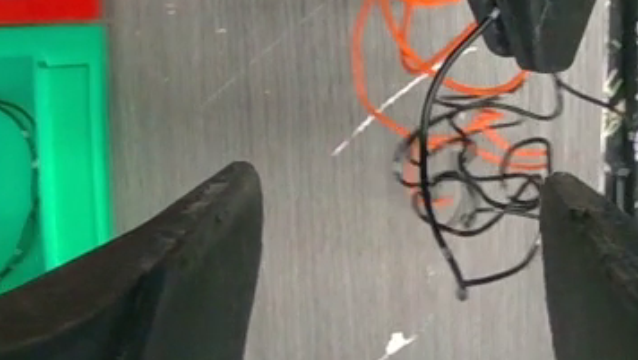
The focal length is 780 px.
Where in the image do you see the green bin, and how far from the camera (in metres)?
(72, 156), 0.313 metres

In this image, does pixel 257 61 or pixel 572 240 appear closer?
pixel 572 240

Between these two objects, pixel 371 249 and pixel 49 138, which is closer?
pixel 49 138

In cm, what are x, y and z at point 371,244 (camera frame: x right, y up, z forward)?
(2.5, -2.9, 36.3)

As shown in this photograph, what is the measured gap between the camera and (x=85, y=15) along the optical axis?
0.30m

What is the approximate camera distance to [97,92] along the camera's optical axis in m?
0.31

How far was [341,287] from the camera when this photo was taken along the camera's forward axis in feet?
1.21

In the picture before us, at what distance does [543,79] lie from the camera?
34.4cm

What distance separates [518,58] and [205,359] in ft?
0.24

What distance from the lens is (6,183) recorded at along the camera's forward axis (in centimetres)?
35.2

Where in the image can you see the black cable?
(481, 174)

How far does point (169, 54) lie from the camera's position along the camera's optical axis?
34.1 cm

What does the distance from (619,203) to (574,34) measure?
0.818ft

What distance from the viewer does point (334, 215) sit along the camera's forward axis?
0.36 metres

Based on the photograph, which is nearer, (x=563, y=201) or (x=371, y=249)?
(x=563, y=201)

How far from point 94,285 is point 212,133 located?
0.849 feet

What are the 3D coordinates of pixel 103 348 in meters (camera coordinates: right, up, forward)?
(-0.020, -0.016, 0.078)

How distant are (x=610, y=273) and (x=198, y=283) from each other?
0.05 meters

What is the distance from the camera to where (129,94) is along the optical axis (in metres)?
0.34
